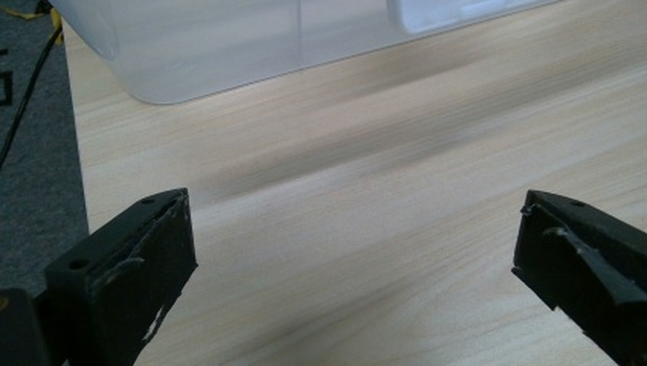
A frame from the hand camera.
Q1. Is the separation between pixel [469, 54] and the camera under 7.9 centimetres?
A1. no

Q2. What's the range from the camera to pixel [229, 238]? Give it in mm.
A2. Its depth is about 145 millimetres.

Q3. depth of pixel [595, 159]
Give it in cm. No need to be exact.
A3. Roughly 17 centimetres from the viewpoint.

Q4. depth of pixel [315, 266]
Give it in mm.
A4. That's 142 millimetres.

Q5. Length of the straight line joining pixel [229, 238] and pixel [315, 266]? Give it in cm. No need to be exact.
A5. My estimate is 4 centimetres.

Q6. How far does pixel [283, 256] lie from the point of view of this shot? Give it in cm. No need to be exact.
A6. That's 14 centimetres.

